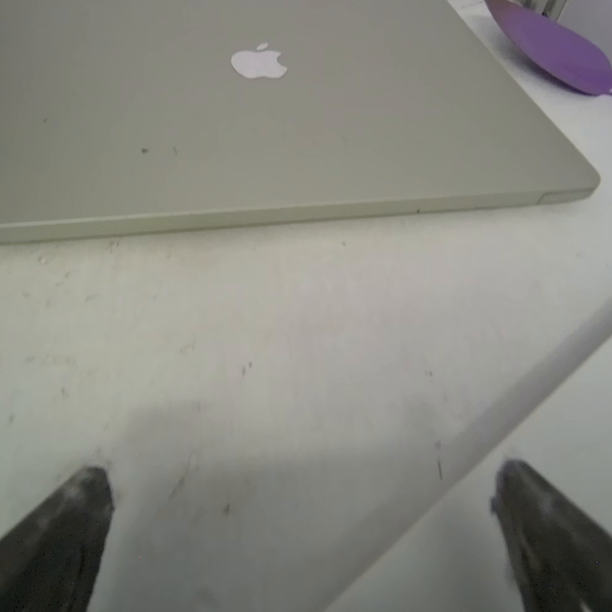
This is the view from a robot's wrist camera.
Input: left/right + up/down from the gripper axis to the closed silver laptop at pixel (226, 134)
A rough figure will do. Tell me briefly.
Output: Go 4 centimeters to the left and 5 centimeters up.
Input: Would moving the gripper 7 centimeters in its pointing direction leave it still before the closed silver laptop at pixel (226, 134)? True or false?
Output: true
